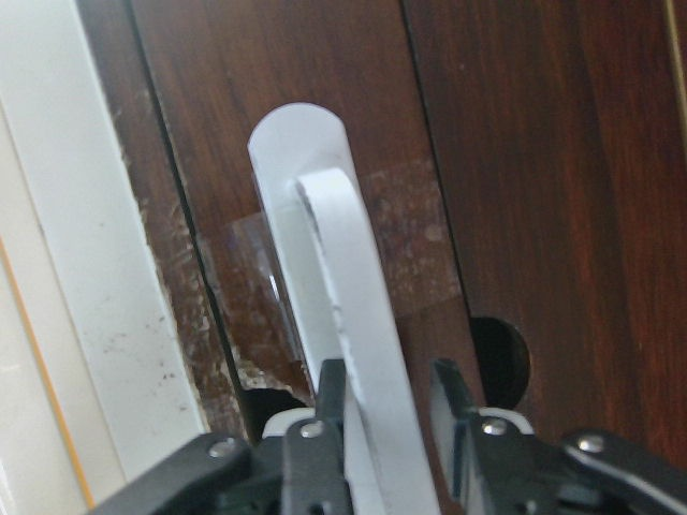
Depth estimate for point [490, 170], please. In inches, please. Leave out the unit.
6.7

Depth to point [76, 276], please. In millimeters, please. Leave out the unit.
148

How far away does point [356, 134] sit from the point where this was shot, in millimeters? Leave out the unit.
158

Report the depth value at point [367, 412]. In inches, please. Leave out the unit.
5.2

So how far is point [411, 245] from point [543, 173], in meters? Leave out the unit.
0.053

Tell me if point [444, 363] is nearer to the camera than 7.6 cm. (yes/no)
no

